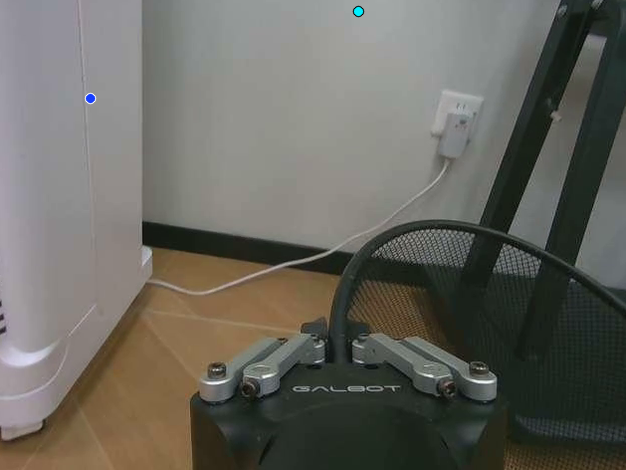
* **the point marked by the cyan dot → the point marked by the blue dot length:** 516 millimetres.
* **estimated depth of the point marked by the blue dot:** 400 millimetres.
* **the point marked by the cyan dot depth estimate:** 714 millimetres.
